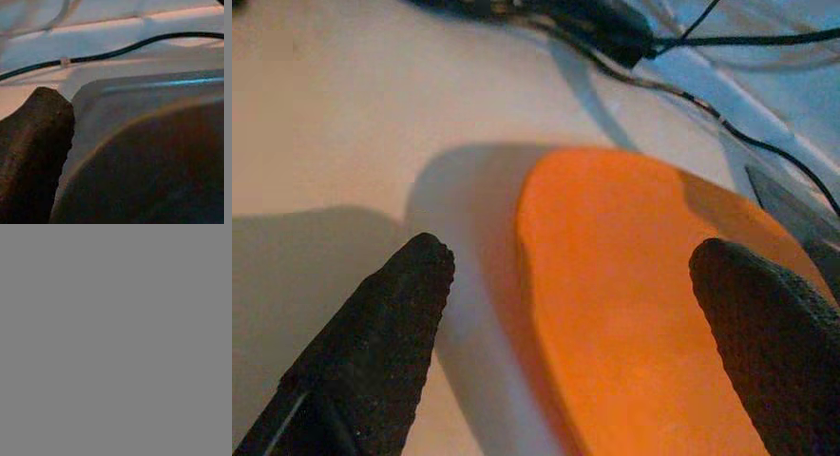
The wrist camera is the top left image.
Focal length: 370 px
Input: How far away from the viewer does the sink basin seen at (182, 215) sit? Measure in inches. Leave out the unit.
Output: 12.6
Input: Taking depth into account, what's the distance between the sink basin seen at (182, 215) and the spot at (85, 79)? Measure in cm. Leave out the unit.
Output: 15.7
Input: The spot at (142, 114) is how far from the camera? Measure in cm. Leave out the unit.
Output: 29.2
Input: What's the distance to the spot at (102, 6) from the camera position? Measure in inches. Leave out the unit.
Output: 15.0
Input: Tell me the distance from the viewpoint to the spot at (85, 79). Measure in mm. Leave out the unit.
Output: 366
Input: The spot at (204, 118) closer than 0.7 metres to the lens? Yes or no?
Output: Yes
